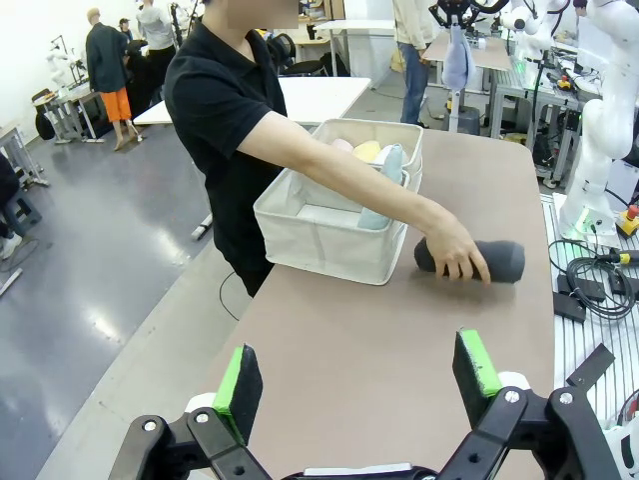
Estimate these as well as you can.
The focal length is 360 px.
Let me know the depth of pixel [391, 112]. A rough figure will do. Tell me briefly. 3.5 metres or so.
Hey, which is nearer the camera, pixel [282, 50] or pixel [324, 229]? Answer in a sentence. The nearer one is pixel [324, 229].
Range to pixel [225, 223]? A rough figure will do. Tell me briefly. 0.9 metres from the camera.
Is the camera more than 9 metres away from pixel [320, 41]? no
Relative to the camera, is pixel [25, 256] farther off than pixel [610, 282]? yes
